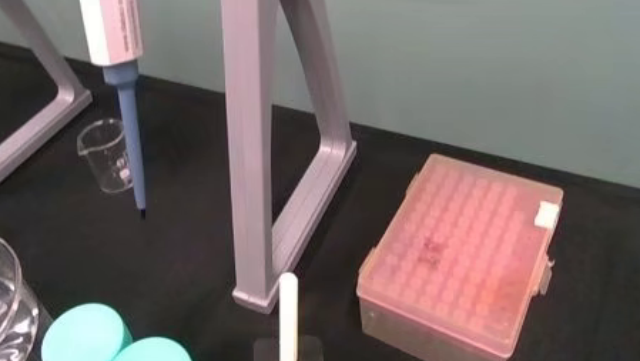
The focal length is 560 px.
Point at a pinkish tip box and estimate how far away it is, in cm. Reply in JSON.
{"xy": [452, 277], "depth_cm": 30.4}
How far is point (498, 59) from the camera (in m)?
0.688
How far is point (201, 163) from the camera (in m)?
0.480
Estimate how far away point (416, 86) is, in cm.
77.3
